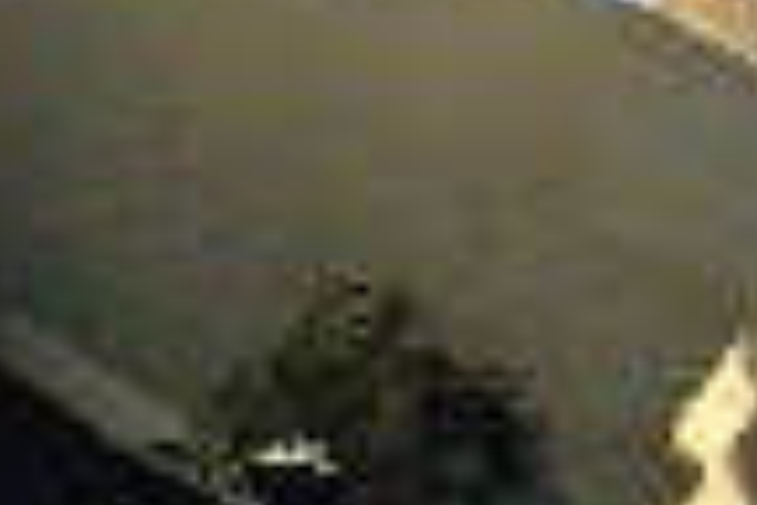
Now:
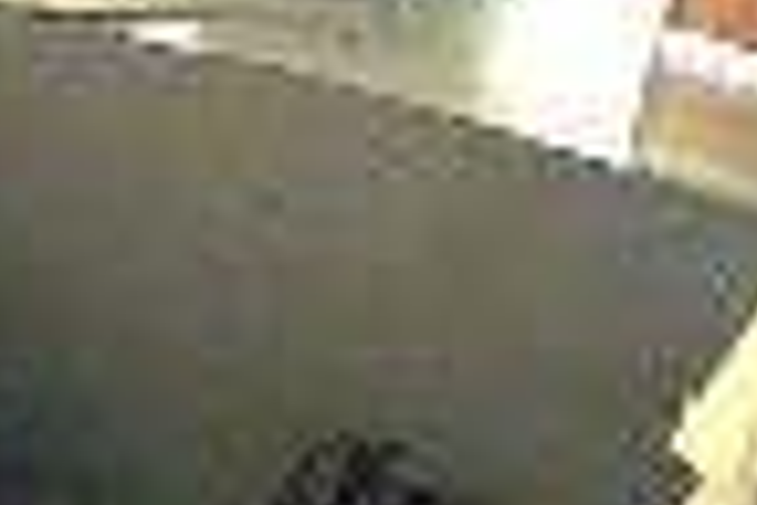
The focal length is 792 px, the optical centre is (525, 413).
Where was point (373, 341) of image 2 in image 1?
[408, 185]
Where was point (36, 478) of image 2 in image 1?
[1, 289]
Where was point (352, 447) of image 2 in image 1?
[352, 290]
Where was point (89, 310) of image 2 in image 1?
[86, 111]
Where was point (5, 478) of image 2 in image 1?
out of view
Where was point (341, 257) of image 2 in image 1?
[389, 89]
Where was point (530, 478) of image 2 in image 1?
[541, 339]
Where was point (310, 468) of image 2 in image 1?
[311, 314]
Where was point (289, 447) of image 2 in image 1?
[293, 286]
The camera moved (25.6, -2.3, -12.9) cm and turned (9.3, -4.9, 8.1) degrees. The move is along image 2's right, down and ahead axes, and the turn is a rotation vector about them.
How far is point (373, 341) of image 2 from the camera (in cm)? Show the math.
Same point in image 1: (408, 185)
Lens distortion: small
With the camera's turn undone = (408, 185) rotated by (-9.3, 4.9, -8.1) degrees = (458, 333)
Disparity in x = 458 - 373 = 85 px
Pixels from centre = 458 - 525 = -67 px
Depth = (focal length * move right - pixels from centre * move ahead) / disparity = (792 * 25.6 - (-67) * (-12.9)) / 85 = (20275.2 - 864.3) / 85 = 19410.9 / 85 = 228.4 cm
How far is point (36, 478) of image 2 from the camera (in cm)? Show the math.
Same point in image 1: (1, 289)
Lens distortion: too large to triangulate
Depth by eye: about 299.8 cm
